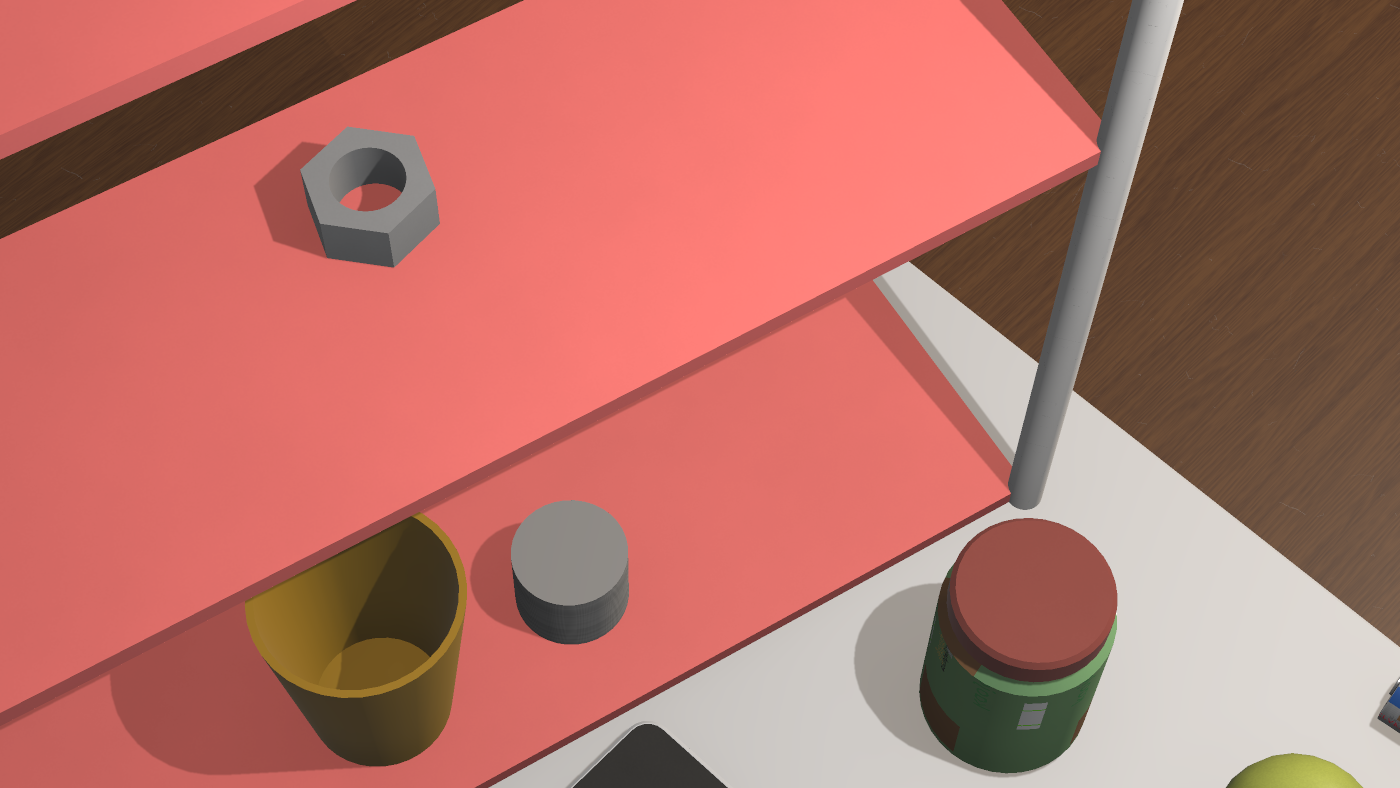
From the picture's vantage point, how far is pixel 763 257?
2.711 feet

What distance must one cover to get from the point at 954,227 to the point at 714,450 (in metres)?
0.262

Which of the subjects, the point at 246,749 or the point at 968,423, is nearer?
the point at 246,749

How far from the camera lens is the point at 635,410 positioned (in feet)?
3.544

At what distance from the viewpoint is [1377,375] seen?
1.809 m

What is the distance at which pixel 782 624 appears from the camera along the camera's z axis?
103.8cm

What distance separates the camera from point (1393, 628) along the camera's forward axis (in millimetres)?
1710

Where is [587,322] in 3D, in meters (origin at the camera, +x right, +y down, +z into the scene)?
(-0.036, -0.023, 0.813)

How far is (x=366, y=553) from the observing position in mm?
973

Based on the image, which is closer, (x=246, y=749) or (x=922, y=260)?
(x=246, y=749)

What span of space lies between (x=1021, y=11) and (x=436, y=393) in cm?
125.1

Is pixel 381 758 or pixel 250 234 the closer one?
pixel 250 234

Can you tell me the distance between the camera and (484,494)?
105.9cm

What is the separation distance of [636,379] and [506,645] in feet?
0.831

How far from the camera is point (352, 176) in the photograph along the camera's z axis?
0.831 metres

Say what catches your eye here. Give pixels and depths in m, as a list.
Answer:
- nut [359, 168]: 0.829 m
- cylinder [570, 572]: 1.000 m

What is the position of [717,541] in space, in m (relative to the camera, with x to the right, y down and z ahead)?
(0.007, 0.061, 1.050)

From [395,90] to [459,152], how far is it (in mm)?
34
